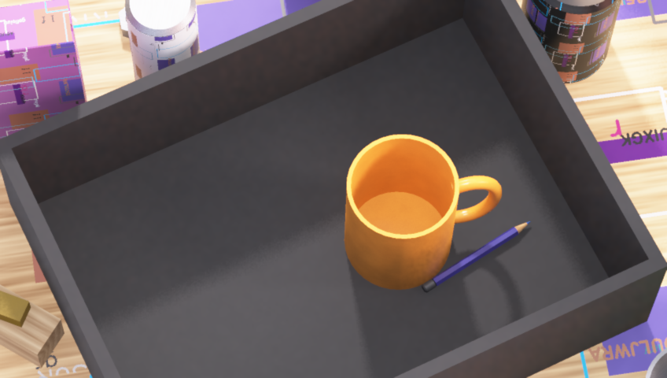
what depth is point (440, 41) at
Answer in a sentence.
The z-distance from the camera to point (440, 41) is 199 centimeters.
Distance of the mug at (406, 204) from the lens? Answer in a sentence.
The range from the camera to the mug at (406, 204) is 193 centimeters.
Guess how far the pencil at (473, 257) is from the lens. Answer in a sentence.
The pencil at (473, 257) sits 192 centimeters from the camera.
i need the depth for point (491, 373)
Answer in a sentence.
Along the camera's viewing axis, point (491, 373) is 183 centimeters out.
